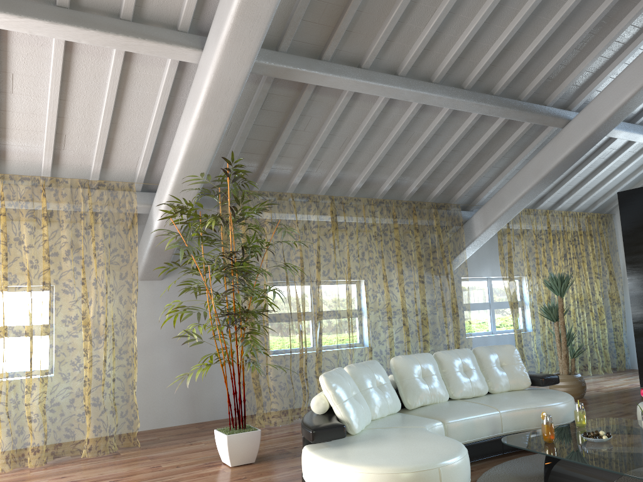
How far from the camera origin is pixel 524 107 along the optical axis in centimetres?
616

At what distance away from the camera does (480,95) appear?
231 inches

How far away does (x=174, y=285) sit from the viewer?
6.48 meters

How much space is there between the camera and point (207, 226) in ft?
15.5

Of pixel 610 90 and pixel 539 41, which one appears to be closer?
pixel 539 41

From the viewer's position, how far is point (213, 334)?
4.74 metres

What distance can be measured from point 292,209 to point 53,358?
5.63m

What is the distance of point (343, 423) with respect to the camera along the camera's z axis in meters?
3.66

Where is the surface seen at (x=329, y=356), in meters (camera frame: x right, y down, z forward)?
(0.17, 2.29, 11.03)

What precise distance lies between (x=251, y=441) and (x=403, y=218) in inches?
323

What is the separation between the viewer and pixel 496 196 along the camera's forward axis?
291 inches

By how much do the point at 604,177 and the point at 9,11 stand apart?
800 cm

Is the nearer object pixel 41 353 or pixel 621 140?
pixel 621 140

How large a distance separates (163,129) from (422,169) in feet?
10.7

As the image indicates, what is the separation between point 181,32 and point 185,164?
1.10m

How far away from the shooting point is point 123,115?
4971mm

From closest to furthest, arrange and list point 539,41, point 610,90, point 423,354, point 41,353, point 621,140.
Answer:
point 423,354 → point 539,41 → point 610,90 → point 621,140 → point 41,353

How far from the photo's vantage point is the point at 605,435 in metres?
3.46

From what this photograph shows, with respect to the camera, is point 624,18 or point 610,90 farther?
point 610,90

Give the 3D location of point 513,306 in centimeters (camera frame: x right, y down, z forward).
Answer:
(613, 209, 1773)

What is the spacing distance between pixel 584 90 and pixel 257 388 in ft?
37.9

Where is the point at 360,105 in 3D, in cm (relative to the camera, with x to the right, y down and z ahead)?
(39, -138, 569)

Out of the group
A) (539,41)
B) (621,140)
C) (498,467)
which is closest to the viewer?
(498,467)
